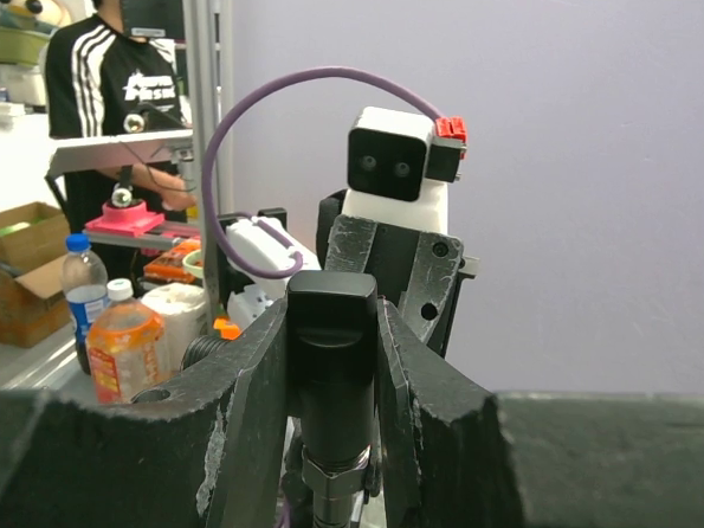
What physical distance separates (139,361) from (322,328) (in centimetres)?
61.3

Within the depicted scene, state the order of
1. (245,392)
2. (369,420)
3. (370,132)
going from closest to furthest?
(245,392), (369,420), (370,132)

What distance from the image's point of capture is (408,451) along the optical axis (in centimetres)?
6.1

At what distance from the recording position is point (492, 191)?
0.658 m

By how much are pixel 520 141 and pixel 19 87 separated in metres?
2.836

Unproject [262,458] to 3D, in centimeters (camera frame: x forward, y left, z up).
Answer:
(9.7, 1.9, -4.0)

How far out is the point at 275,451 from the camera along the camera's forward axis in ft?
0.366

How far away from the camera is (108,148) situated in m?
0.762

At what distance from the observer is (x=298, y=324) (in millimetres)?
129

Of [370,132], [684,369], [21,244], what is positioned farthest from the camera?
[21,244]

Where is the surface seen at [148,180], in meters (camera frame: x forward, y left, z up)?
(1.254, 0.553, 0.227)

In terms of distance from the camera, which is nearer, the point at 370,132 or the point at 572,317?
the point at 370,132

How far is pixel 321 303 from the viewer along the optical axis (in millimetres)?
125

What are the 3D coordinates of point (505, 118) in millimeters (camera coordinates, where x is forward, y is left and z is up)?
(622, -207, 195)

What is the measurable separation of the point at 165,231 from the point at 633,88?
45.74 inches

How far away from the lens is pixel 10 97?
2.467m

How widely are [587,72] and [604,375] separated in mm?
450

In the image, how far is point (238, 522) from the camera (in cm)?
8.0

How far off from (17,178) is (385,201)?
2731mm

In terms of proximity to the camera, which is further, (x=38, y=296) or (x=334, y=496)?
(x=38, y=296)

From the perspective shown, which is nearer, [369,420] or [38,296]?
[369,420]

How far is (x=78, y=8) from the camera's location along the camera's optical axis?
2.733 meters

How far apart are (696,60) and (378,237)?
55.6cm
